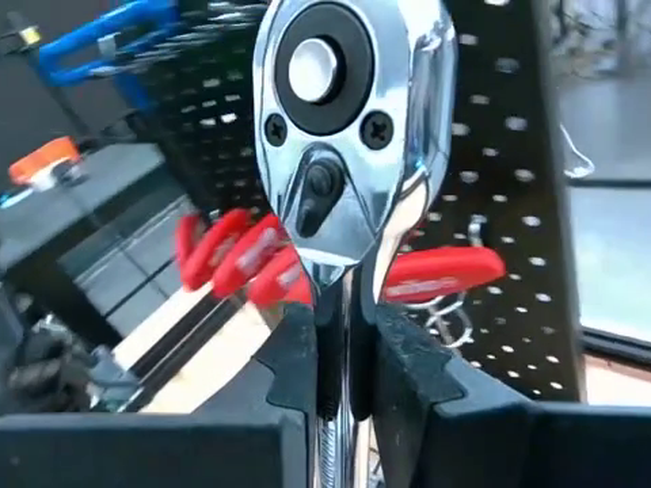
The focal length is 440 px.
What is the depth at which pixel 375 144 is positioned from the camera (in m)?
0.083

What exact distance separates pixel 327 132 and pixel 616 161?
224.1cm

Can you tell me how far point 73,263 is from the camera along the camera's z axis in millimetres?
855

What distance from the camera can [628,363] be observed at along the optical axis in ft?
1.363

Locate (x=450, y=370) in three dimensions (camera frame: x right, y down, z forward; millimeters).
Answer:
(19, 20, 70)

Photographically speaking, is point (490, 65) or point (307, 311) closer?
point (307, 311)

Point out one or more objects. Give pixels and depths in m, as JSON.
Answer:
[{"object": "chrome ratchet", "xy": [332, 136], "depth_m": 0.086}, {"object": "peg board", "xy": [492, 161], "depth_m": 0.201}]

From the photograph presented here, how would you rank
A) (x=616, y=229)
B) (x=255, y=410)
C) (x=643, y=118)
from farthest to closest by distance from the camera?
(x=643, y=118), (x=616, y=229), (x=255, y=410)

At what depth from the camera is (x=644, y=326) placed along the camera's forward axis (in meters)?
1.306

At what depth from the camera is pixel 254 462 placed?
0.035 meters

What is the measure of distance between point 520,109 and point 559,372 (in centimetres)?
16.4

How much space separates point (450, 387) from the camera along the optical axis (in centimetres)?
6.4

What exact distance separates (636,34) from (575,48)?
15.74 inches

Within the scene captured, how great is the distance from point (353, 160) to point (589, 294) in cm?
162.2

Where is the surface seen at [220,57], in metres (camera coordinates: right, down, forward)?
(-0.060, -0.106, 0.247)

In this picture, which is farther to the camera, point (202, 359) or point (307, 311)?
point (202, 359)

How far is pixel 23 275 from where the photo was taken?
0.781 m

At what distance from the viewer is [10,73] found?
1250 millimetres
